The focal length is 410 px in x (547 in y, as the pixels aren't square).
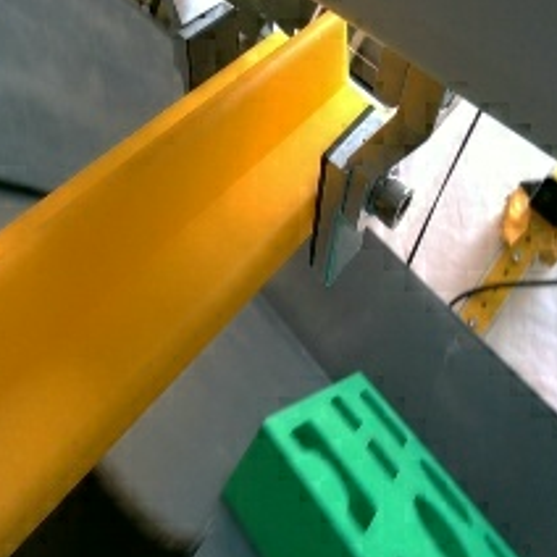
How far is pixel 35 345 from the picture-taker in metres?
0.09

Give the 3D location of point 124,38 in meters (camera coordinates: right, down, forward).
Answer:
(-0.183, -0.215, 0.471)

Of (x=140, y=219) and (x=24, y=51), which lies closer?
(x=140, y=219)

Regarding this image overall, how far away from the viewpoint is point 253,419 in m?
0.35

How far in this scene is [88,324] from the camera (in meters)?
0.10

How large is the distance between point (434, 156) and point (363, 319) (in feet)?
0.79

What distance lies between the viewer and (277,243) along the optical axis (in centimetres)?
11.5

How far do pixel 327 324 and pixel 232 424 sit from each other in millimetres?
247

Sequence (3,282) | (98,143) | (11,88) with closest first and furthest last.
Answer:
1. (3,282)
2. (11,88)
3. (98,143)

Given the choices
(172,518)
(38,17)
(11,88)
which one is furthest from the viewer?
(38,17)

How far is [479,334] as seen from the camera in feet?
1.78

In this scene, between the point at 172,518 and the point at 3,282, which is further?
the point at 172,518

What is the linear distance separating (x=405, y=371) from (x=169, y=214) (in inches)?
18.05

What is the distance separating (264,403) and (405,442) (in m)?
0.14

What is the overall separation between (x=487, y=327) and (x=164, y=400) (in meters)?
0.43

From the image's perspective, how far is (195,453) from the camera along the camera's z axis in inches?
10.82

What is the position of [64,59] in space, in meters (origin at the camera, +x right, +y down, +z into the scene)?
(-0.211, -0.163, 0.386)

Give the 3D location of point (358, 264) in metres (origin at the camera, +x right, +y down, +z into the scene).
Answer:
(0.104, -0.014, 0.548)

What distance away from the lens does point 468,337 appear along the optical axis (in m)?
0.50

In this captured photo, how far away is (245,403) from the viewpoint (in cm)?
36.2

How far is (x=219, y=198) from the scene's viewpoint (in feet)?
0.38

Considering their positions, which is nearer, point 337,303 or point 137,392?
point 137,392
